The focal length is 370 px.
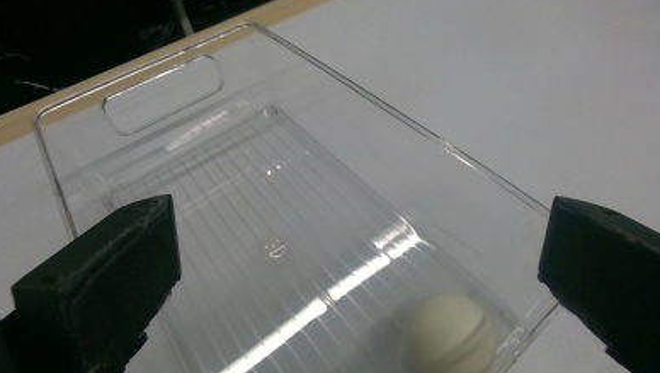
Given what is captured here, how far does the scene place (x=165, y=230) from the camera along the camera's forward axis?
0.257 feet

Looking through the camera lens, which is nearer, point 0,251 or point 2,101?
point 0,251

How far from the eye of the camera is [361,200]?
250 mm

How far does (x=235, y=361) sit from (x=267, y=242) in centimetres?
7.1

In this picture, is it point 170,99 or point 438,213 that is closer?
point 438,213

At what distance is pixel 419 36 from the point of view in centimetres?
37.4

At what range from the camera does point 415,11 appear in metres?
0.408

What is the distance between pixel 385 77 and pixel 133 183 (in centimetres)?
23.0

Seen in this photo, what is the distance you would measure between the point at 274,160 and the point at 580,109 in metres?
0.243

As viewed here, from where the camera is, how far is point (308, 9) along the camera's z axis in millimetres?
449

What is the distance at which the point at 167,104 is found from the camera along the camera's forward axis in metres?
0.336

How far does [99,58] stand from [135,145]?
1.280 metres

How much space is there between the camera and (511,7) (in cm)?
39.6

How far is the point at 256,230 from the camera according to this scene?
0.791 ft

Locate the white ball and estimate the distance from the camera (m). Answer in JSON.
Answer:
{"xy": [448, 336], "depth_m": 0.152}

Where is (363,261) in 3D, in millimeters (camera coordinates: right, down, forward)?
(20, 45, 222)

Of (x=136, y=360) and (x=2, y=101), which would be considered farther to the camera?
(x=2, y=101)

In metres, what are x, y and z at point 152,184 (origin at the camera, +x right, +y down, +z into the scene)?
(-0.134, -0.001, 0.274)
